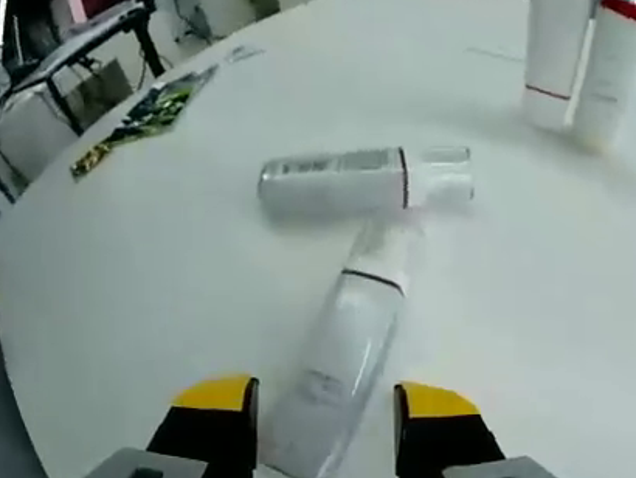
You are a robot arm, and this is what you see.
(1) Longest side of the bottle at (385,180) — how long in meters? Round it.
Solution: 0.12
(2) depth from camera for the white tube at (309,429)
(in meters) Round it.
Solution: 0.10
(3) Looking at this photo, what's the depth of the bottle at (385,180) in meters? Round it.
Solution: 0.17
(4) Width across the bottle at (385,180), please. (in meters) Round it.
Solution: 0.03
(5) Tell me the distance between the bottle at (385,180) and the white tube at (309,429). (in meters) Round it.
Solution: 0.12
